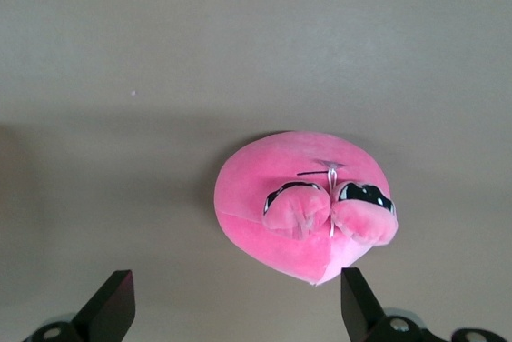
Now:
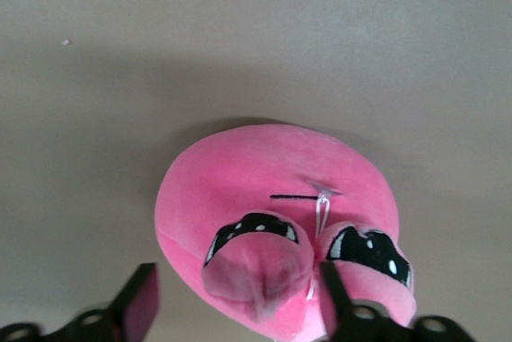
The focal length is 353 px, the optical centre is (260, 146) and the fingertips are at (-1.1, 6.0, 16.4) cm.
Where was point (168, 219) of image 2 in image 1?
[227, 202]
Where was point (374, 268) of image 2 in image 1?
[368, 201]
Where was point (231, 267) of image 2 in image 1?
[281, 208]
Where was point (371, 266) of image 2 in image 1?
[366, 200]
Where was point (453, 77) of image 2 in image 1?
[415, 84]
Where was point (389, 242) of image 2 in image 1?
[377, 190]
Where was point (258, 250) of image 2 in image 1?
[296, 195]
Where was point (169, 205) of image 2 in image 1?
[226, 192]
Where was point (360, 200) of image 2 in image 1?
[357, 172]
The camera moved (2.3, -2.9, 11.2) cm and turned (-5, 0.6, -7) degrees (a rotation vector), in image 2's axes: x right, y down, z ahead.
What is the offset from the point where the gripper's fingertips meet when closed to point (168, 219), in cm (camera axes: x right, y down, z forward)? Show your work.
Same point in image 1: (227, 202)
Lens distortion: small
Without the rotation = (227, 202) rotated by (5, -0.6, 7) degrees = (219, 166)
Parallax in y = 166 - 219 = -53 px
Pixels from centre = 166 - 146 = 20 px
Depth = (focal length * move down - pixels from centre * move ahead) / parallax = (353 * (-2.9) - 20 * 11.2) / (-53) = (-1023.7 - 224) / (-53) = -1247.7 / (-53) = 23.5 cm
Right of the camera = (x - centre x) * depth / focal length = (168 - 260) * 23.5 / 353 = -6.1 cm
Down from the camera = (y - centre y) * depth / focal length = (219 - 146) * 23.5 / 353 = 4.9 cm
Offset = (right, down, depth) - fingertips = (-6.1, 4.9, 23.5) - (-1.1, 6.0, 16.4) = (-5.0, -1.1, 7.1) cm
Between the fingers? no
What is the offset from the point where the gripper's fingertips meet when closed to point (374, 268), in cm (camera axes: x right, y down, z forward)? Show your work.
Same point in image 1: (368, 201)
Lens distortion: small
Without the rotation = (368, 201) rotated by (5, -0.6, 7) degrees = (357, 182)
Parallax in y = 182 - 268 = -86 px
Pixels from centre = 182 - 146 = 36 px
Depth = (focal length * move down - pixels from centre * move ahead) / parallax = (353 * (-2.9) - 36 * 11.2) / (-86) = (-1023.7 - 403.2) / (-86) = -1426.9 / (-86) = 16.6 cm
Right of the camera = (x - centre x) * depth / focal length = (374 - 260) * 16.6 / 353 = 5.4 cm
Down from the camera = (y - centre y) * depth / focal length = (268 - 146) * 16.6 / 353 = 5.7 cm
Offset = (right, down, depth) - fingertips = (5.4, 5.7, 16.6) - (-1.1, 6.0, 16.4) = (6.5, -0.3, 0.2) cm
Between the fingers? no
